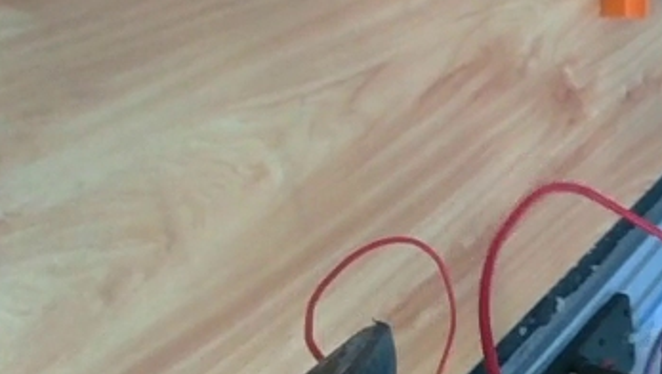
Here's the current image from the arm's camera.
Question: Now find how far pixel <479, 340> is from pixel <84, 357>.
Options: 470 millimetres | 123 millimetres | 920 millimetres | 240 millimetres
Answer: 240 millimetres

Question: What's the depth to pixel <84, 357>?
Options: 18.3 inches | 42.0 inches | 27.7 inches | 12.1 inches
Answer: 12.1 inches

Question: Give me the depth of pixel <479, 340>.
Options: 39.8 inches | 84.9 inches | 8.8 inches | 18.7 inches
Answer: 18.7 inches

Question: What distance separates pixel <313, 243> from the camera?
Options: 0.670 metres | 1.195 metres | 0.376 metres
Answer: 0.376 metres

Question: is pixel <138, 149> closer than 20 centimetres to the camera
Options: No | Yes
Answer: No

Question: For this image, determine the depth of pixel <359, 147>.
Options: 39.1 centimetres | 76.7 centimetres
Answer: 39.1 centimetres

